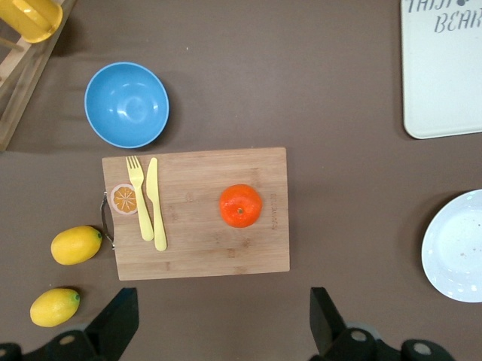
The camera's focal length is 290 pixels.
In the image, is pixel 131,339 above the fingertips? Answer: No
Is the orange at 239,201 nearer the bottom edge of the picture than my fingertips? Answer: No
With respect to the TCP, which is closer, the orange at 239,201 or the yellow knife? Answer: The orange
